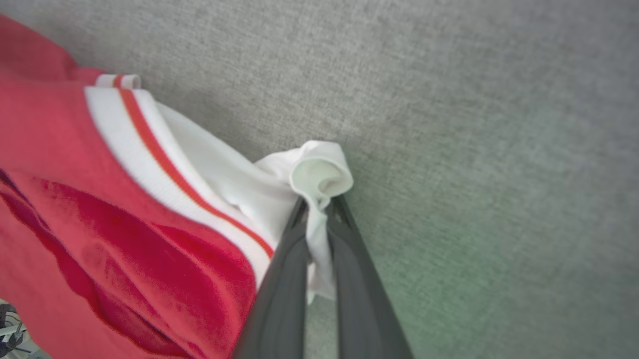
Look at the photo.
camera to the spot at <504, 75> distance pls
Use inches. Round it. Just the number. 3
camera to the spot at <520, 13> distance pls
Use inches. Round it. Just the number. 3
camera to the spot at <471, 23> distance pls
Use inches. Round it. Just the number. 3
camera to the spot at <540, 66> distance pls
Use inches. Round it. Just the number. 3
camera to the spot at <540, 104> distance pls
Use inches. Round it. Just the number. 3
